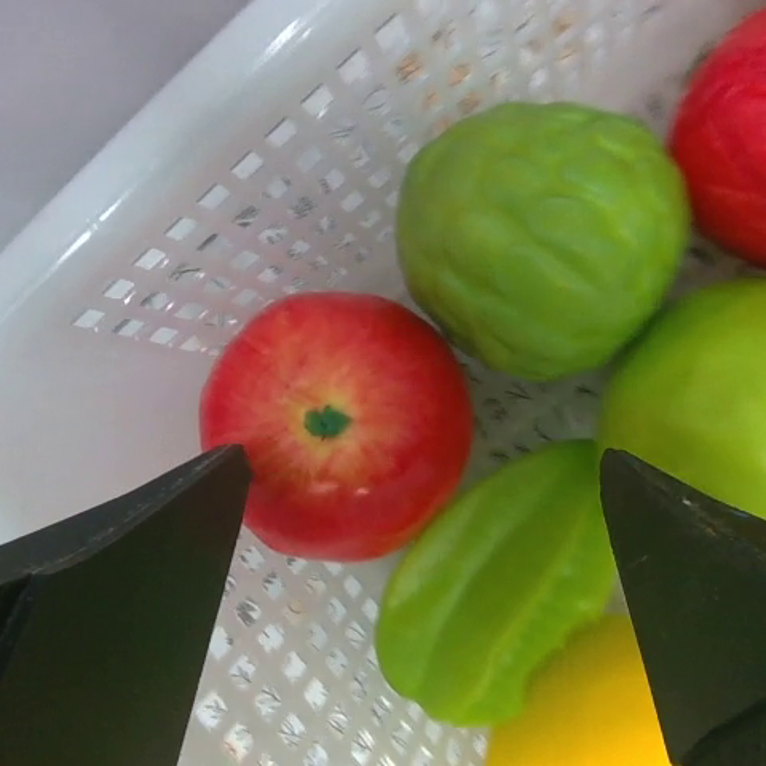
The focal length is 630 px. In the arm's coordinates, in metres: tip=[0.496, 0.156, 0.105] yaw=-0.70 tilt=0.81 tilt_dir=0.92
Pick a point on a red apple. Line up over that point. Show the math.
Red apple: at (337, 422)
Spot straight below the gripper: (424, 458)
Gap right in the picture ≈ -0.021 m
Gap up in the picture ≈ 0.009 m
Picture right, in the arm's axes = (cos(yaw), sin(yaw)) = (cos(-0.70), sin(-0.70)) = (0.765, -0.644)
Picture up, in the arm's axes = (-sin(yaw), cos(yaw)) = (0.644, 0.765)
Move = gap right × picture right + gap up × picture up = -0.021 × (0.765, -0.644) + 0.009 × (0.644, 0.765) = (-0.010, 0.020) m
Target = tip + move = (0.496, 0.156) + (-0.010, 0.020) = (0.486, 0.176) m
Distance to move = √((-0.010)² + 0.020²) = 0.022 m
Lined up to begin with (within 0.02 m)? 0.022 ≥ 0.02, so no
